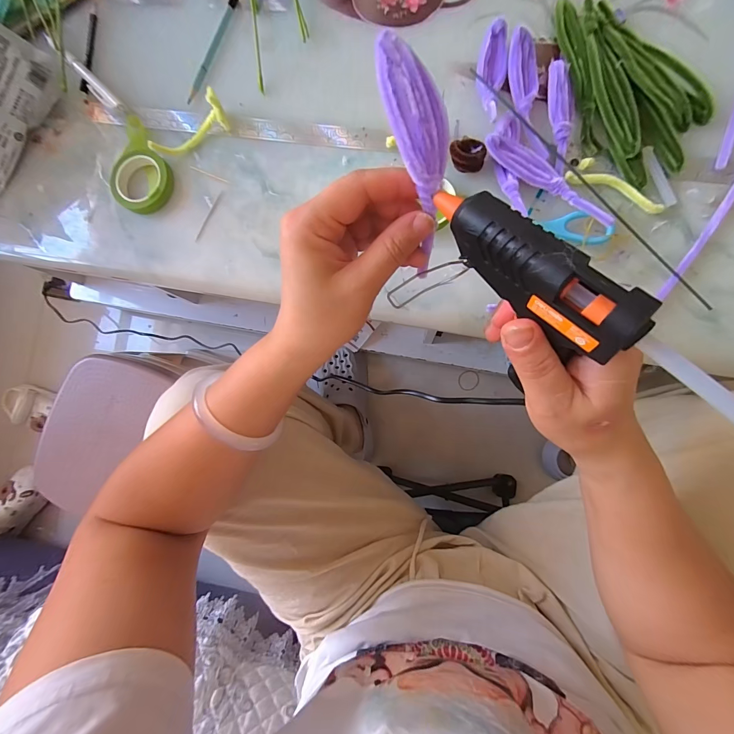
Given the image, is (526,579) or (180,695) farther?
(526,579)

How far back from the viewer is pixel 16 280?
987mm

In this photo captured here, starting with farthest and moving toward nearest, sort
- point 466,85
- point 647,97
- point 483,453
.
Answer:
point 483,453 > point 466,85 > point 647,97

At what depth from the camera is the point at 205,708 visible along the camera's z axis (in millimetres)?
425

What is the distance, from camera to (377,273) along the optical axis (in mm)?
191

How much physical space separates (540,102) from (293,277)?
1.016ft

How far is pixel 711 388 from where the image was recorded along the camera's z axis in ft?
0.422

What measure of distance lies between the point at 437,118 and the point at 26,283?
1.331 m

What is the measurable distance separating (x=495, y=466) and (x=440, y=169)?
0.656m

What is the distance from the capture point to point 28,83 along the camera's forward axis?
36.5 centimetres

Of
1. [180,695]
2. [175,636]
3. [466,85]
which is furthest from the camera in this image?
[466,85]

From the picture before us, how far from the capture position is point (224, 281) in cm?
35.1

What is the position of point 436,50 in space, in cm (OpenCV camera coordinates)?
(6.9, -31.7, 34.3)

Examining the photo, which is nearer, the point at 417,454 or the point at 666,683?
the point at 666,683

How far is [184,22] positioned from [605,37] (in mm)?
426

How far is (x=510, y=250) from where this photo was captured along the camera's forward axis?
15.1 cm

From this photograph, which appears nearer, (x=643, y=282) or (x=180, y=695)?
(x=180, y=695)

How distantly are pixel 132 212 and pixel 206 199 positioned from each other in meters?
0.081

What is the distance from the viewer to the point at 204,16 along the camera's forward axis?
37.5 cm

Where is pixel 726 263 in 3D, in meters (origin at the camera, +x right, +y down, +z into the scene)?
(0.307, -0.089, 0.293)

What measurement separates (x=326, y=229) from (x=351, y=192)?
0.073 ft

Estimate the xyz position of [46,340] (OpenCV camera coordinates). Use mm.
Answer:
(-836, -68, 893)

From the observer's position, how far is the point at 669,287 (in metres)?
0.291
